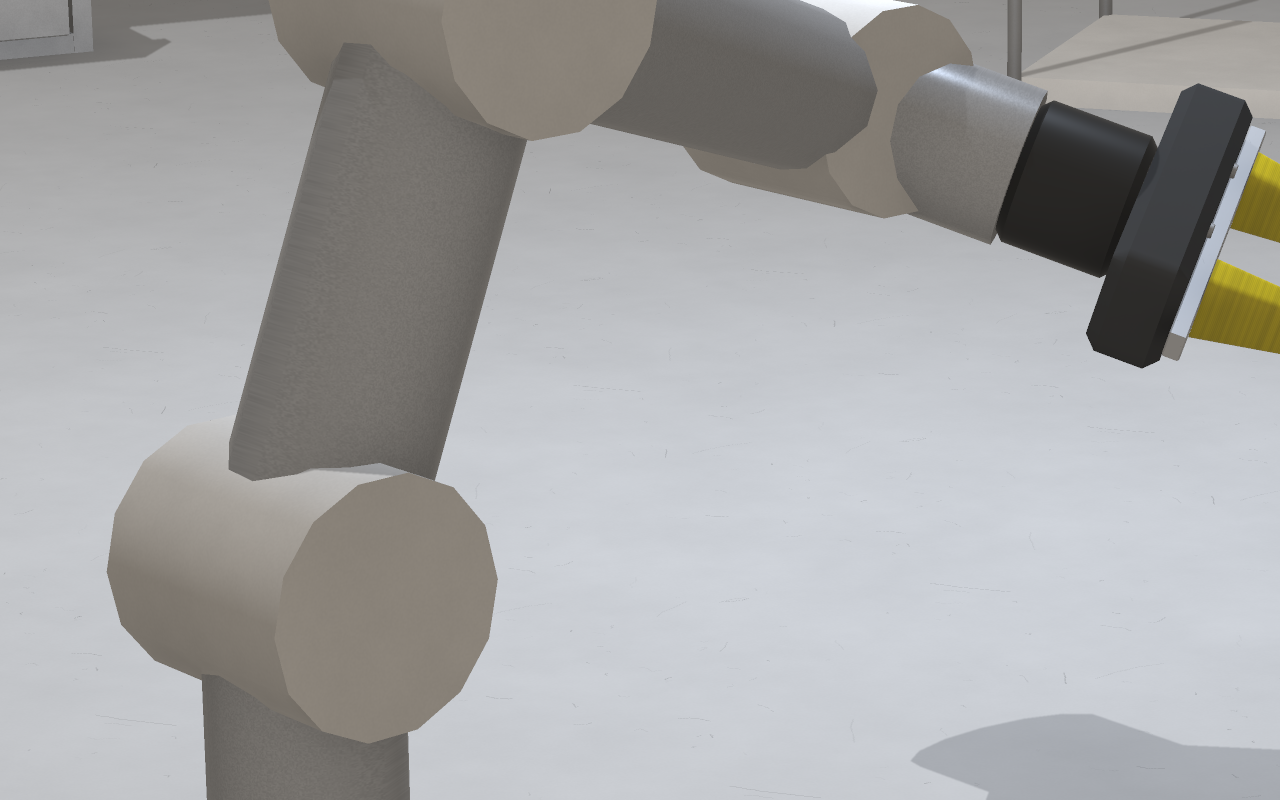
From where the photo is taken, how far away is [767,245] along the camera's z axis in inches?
88.43

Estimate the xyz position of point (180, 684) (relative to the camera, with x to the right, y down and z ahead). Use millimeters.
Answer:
(-166, 103, 1581)

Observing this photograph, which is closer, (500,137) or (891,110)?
(500,137)

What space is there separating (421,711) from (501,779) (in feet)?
1.161

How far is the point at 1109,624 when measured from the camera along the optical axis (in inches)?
64.29

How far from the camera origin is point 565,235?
2.275m

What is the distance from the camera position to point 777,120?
134.5cm

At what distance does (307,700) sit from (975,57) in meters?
1.690

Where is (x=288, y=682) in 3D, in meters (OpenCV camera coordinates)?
(-0.088, 0.071, 1.099)

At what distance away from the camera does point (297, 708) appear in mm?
1106

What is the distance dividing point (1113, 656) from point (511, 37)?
564 millimetres

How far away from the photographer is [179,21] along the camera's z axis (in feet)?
9.538

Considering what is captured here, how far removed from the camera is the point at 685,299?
84.09 inches

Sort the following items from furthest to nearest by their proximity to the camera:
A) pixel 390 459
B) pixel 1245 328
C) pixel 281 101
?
pixel 281 101
pixel 1245 328
pixel 390 459

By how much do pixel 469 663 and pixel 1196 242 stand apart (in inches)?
14.80

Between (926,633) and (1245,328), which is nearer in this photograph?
(1245,328)

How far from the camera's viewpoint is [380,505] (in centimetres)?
110.7

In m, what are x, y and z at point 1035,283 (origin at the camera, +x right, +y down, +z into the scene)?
(0.195, -0.058, 2.158)

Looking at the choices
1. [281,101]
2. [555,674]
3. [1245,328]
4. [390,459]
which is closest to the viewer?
[390,459]

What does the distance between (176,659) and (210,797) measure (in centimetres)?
3.7

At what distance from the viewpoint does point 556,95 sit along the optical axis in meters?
1.118

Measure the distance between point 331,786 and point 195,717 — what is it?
421 mm
